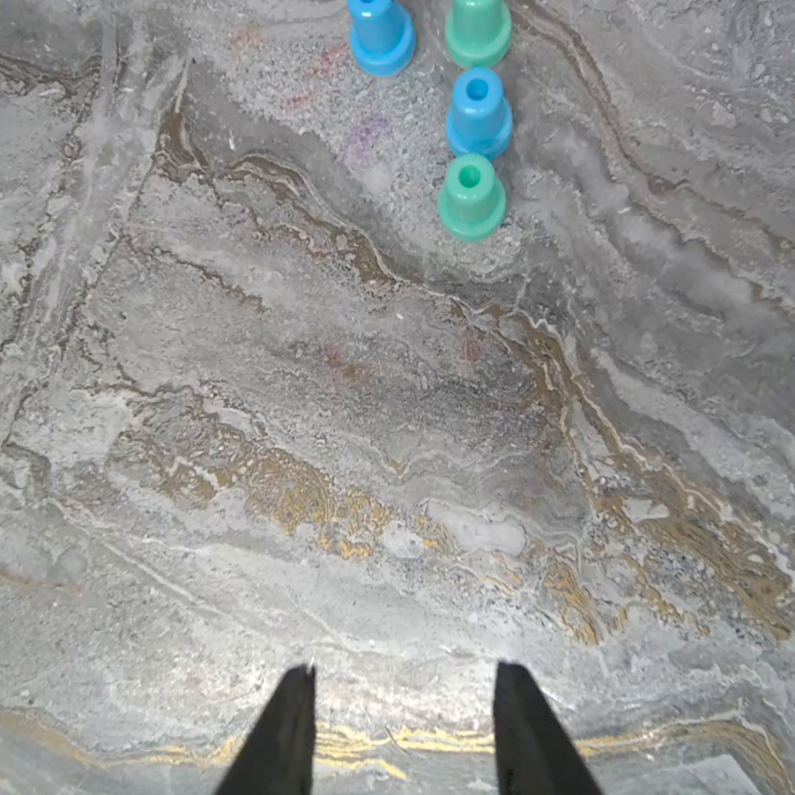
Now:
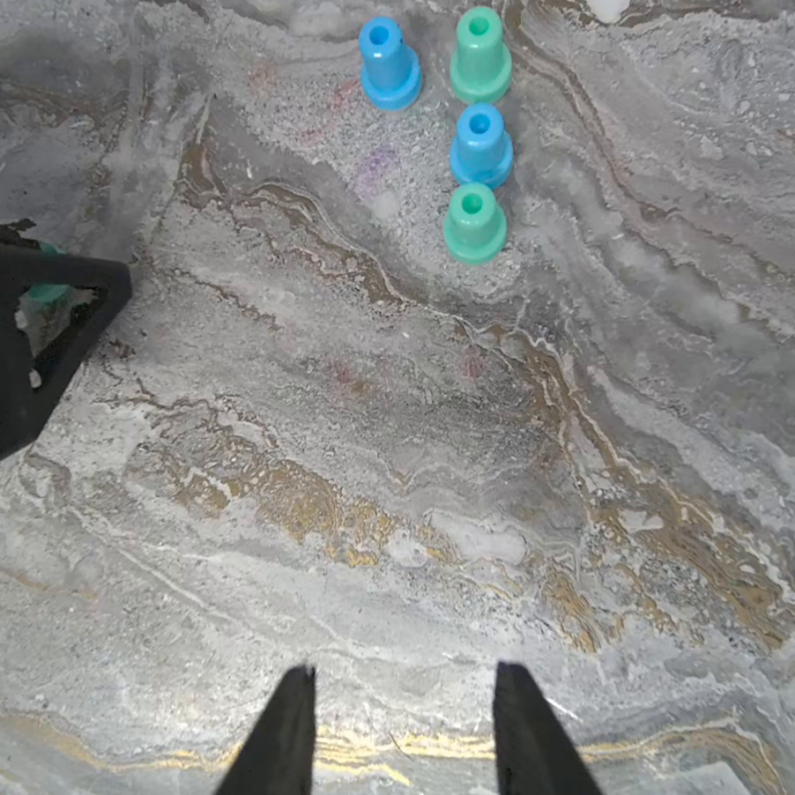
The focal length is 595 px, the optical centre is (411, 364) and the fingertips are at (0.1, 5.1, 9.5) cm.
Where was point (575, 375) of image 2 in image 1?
[578, 357]
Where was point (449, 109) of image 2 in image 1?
[444, 74]
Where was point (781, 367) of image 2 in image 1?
[794, 349]
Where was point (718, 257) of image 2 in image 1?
[730, 232]
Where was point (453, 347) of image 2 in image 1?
[449, 329]
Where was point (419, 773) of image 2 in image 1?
[417, 767]
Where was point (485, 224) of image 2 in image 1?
[484, 198]
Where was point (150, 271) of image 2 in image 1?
[128, 250]
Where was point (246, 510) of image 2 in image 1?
[234, 501]
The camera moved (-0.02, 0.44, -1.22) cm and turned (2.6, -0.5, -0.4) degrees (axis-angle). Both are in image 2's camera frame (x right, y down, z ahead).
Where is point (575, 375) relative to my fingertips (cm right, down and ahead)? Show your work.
In image 1: (578, 357)
Lens distortion: small, but non-square pixels can throw off triangulation
Depth ≈ 24.0 cm
Right of the camera = (x - centre x) × depth / focal length = (575 - 411) × 24.0 / 595 = 6.6 cm
Down from the camera = (y - centre y) × depth / focal length = (375 - 364) × 24.0 / 595 = 0.4 cm
Offset = (right, down, depth) - fingertips = (6.6, 0.4, 24.0) - (0.1, 5.1, 9.5) = (6.5, -4.7, 14.5) cm
Would the fingertips close on that exact spot? no
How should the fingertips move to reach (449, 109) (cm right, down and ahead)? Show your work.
In image 1: (444, 74)
Lens distortion: small
Corrected for the turn = (444, 74) rotated by (-2.6, 0.5, 0.4) degrees = (450, 107)
Disparity in y = 107 - 109 = -2 px, too small to triangulate
Depth ≈ 26.1 cm
Right of the camera ≈ 1.7 cm
Down from the camera ≈ -10.4 cm
Offset = (right, down, depth) - fingertips = (1.7, -10.4, 26.1) - (0.1, 5.1, 9.5) = (1.6, -15.5, 16.6) cm
Would the fingertips close on that exact spot? no
